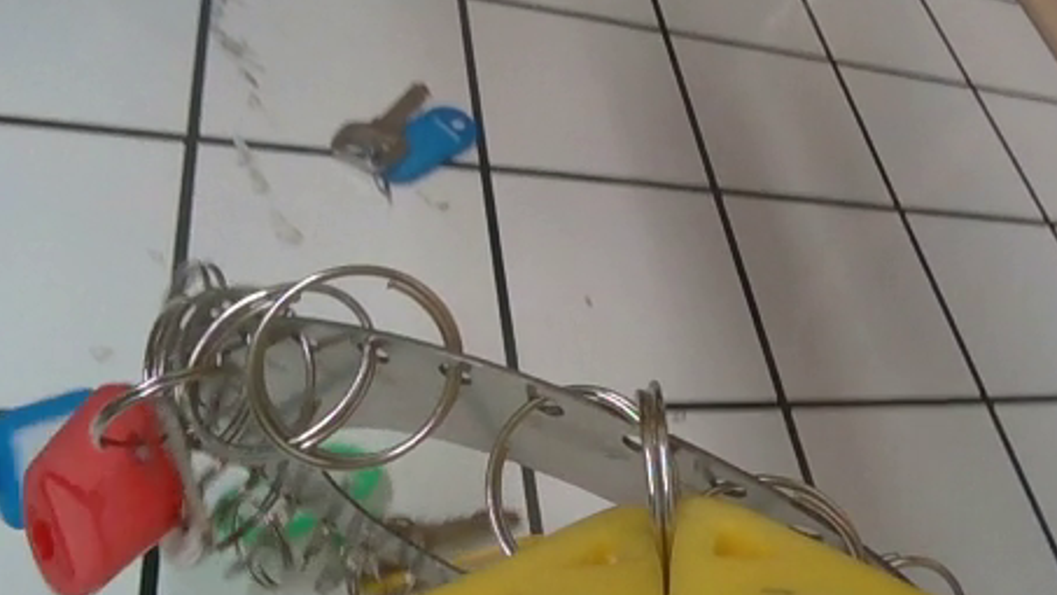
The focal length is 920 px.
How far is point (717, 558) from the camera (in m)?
0.078
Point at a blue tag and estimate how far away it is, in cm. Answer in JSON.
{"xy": [439, 134], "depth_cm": 34.7}
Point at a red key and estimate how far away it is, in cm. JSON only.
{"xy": [101, 500], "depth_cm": 12.7}
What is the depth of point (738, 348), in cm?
34.2
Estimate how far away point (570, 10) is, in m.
0.428
